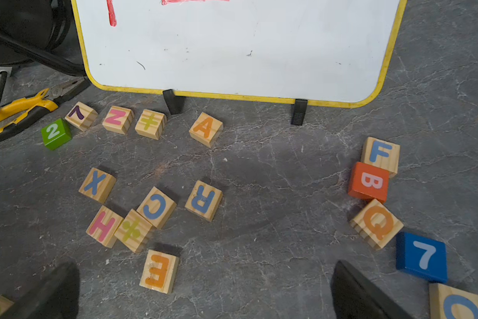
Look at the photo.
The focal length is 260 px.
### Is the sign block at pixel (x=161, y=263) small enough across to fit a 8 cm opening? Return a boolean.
True

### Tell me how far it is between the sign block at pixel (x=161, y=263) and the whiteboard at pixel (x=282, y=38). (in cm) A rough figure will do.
Around 25 cm.

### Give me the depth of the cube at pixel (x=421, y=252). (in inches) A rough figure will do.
Around 9 in.

